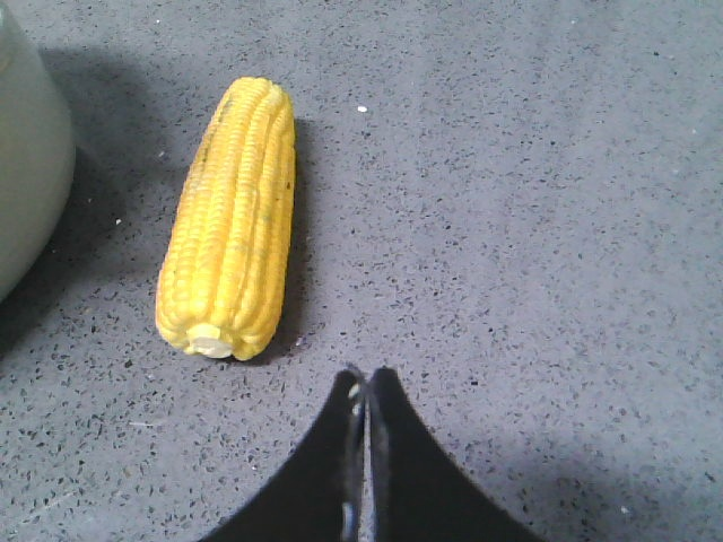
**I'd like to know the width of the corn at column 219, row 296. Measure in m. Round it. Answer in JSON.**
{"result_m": 0.05}

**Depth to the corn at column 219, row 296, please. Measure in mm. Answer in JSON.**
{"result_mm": 208}

